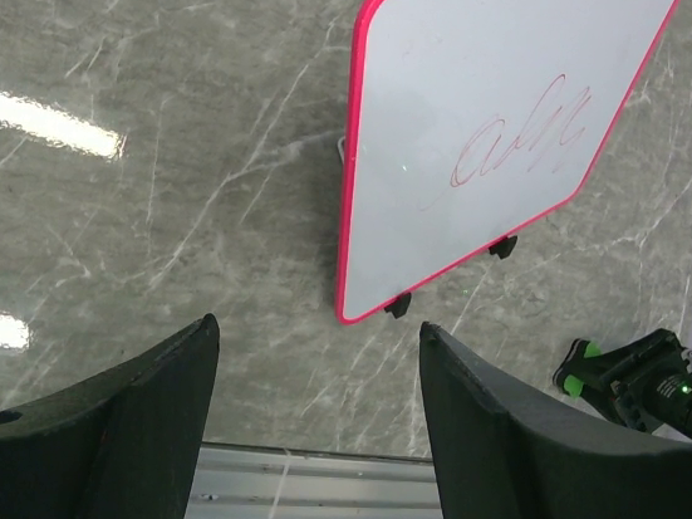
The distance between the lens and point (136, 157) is 37.1 centimetres.
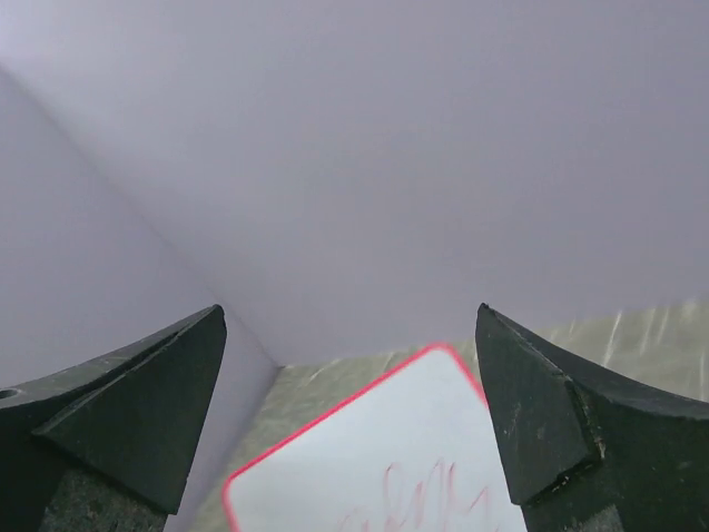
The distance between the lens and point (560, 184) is 58.3 centimetres.
